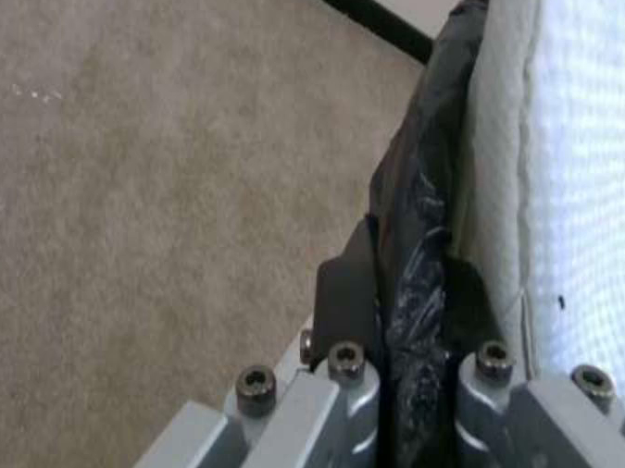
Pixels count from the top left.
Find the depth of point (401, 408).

3.4 inches.

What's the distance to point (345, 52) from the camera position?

36.1 inches.

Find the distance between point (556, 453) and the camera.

2.6 inches.

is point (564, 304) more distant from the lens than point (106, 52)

No.

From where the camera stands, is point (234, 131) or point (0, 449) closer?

Point (0, 449).

